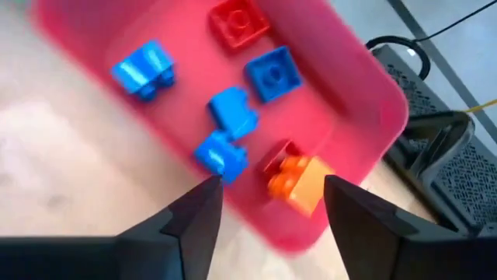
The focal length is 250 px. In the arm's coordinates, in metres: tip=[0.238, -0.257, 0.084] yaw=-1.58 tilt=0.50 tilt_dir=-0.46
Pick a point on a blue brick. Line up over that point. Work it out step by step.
Blue brick: pixel (221, 156)
Where the gripper would land: (237, 174)
Offset right in the picture ≈ -0.015 m
Offset up in the picture ≈ 0.014 m
Picture right, in the arm's axes = (cos(yaw), sin(yaw)) = (cos(-1.58), sin(-1.58)) = (-0.009, -1.000)
Picture up, in the arm's axes = (-sin(yaw), cos(yaw)) = (1.000, -0.009)
Move = offset right × picture right + offset up × picture up = -0.015 × (-0.009, -1.000) + 0.014 × (1.000, -0.009) = (0.014, 0.015) m
Goal = tip + move = (0.238, -0.257) + (0.014, 0.015) = (0.252, -0.242) m
Distance to move = √(0.014² + 0.015²) = 0.021 m
Already lined up (within 0.02 m)? 0.021 ≥ 0.02, so no
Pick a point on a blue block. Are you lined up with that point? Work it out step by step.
Blue block: pixel (272, 71)
Where the gripper would land: (237, 174)
Offset right in the picture ≈ 0.021 m
Offset up in the picture ≈ 0.076 m
Picture right, in the arm's axes = (cos(yaw), sin(yaw)) = (cos(-1.58), sin(-1.58)) = (-0.009, -1.000)
Picture up, in the arm's axes = (-sin(yaw), cos(yaw)) = (1.000, -0.009)
Move = offset right × picture right + offset up × picture up = 0.021 × (-0.009, -1.000) + 0.076 × (1.000, -0.009) = (0.076, -0.022) m
Goal = tip + move = (0.238, -0.257) + (0.076, -0.022) = (0.314, -0.279) m
Distance to move = √(0.076² + (-0.022)²) = 0.079 m
Lined up (within 0.02 m)? 0.079 ≥ 0.02, so no
